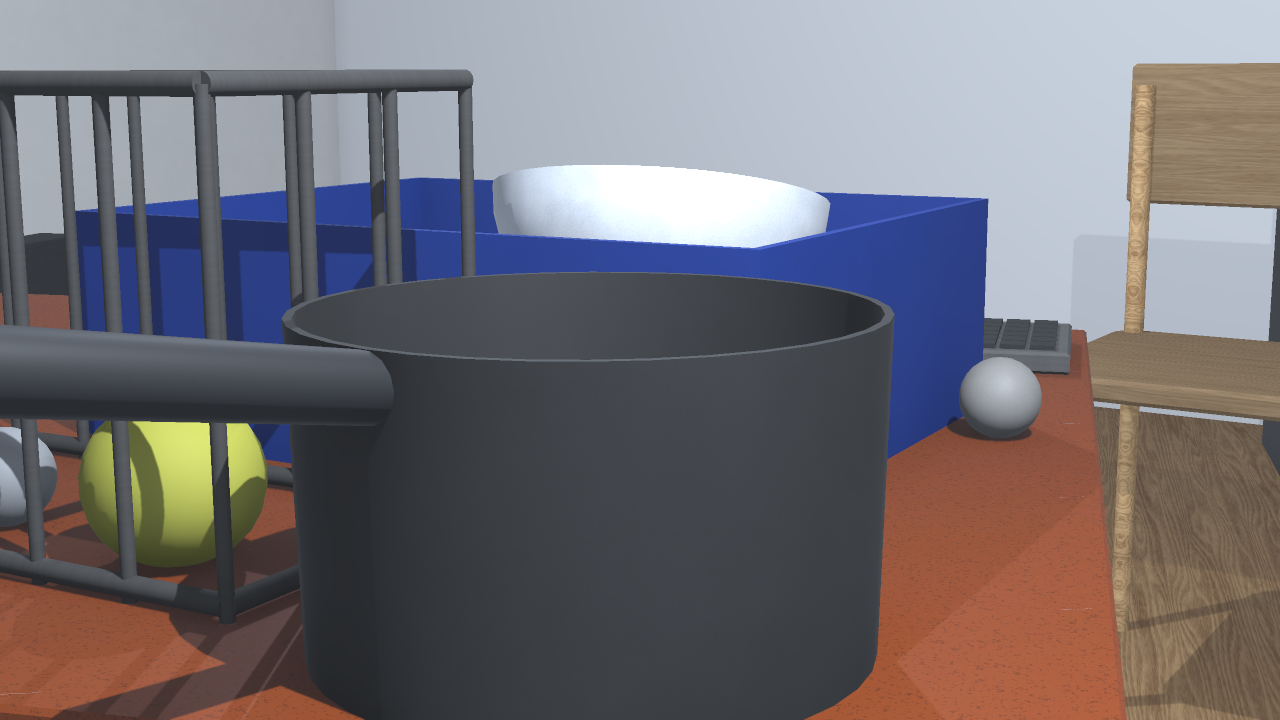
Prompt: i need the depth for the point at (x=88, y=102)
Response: 4604 mm.

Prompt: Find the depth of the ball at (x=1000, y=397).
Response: 848 mm.

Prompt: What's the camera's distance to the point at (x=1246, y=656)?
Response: 2398 mm.

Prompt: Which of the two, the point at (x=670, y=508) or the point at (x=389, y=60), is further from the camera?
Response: The point at (x=389, y=60).

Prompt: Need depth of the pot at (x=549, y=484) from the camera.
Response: 456 mm.

